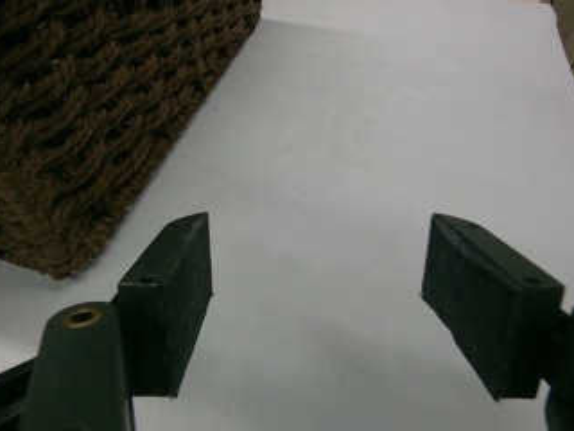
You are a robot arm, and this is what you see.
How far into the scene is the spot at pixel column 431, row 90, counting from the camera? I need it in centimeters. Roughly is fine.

28 cm

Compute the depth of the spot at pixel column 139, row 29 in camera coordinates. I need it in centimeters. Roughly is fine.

19 cm

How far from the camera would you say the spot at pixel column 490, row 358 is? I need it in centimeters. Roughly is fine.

8 cm

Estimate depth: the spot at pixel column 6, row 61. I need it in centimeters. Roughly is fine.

12 cm

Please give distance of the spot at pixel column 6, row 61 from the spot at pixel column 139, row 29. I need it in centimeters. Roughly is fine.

8 cm

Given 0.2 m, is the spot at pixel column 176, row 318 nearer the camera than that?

yes

